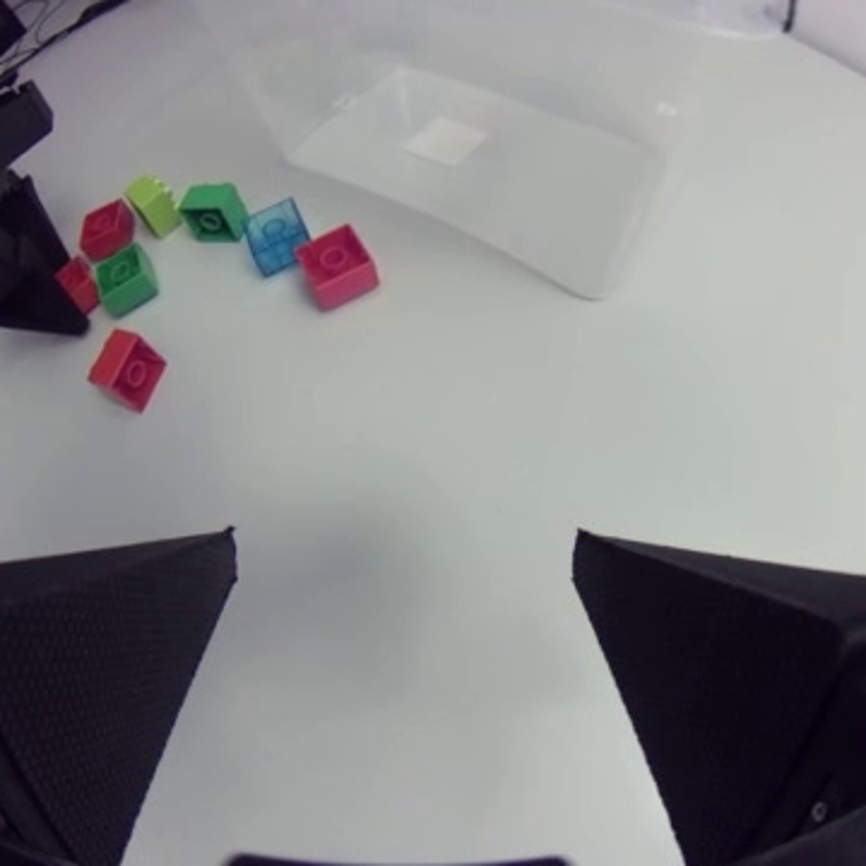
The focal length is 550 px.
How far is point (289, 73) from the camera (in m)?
0.246
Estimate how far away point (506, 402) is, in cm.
24.0
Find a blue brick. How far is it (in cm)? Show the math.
Location: (275, 227)
Edge pixels: (250, 251), (304, 224)
Size in pixels = √((304 − 250)² + (251 − 224)²) = 60 px
True size ≈ 3.2 cm
Distance from the camera = focal length × true size ÷ size in pixels = 550 × 3.2 ÷ 60 = 29.3 cm
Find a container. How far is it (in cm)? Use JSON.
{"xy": [477, 107], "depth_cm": 20.9}
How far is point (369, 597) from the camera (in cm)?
21.3
